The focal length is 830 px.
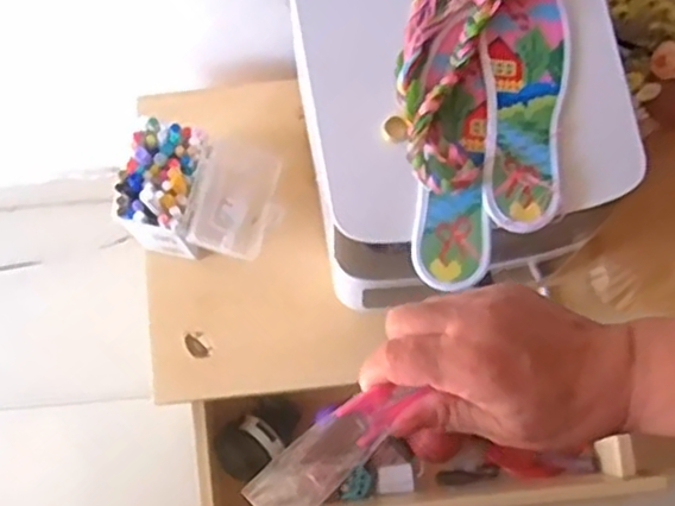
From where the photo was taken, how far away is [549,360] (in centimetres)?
35.9

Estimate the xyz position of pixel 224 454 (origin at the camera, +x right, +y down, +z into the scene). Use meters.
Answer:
(-0.138, 0.245, 0.988)

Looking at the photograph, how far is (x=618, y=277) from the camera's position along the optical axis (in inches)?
34.01

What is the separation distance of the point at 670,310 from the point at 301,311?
0.392m

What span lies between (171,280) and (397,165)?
35.3 centimetres

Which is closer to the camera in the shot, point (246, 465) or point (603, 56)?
point (603, 56)

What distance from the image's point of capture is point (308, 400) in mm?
961

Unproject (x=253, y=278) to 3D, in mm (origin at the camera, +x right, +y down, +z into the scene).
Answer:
(-91, 28, 898)

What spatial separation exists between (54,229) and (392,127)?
847mm

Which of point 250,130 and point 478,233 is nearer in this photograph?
point 478,233

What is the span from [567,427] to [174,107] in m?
0.688

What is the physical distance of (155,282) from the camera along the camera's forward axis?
884mm

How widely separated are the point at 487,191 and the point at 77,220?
0.872 m

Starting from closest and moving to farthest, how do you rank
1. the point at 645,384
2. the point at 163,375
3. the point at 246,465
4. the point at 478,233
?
the point at 645,384
the point at 478,233
the point at 163,375
the point at 246,465

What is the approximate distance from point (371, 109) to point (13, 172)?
87.1 cm

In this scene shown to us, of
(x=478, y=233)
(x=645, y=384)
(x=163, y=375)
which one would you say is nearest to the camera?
(x=645, y=384)

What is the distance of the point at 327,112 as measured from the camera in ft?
2.116

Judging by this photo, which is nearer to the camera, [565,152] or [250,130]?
[565,152]

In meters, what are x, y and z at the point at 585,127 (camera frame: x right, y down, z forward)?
(0.186, -0.094, 0.631)

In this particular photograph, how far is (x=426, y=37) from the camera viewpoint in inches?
25.14

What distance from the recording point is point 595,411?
1.168ft

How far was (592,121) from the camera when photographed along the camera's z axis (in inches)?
24.88

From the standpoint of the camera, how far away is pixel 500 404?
35.7cm
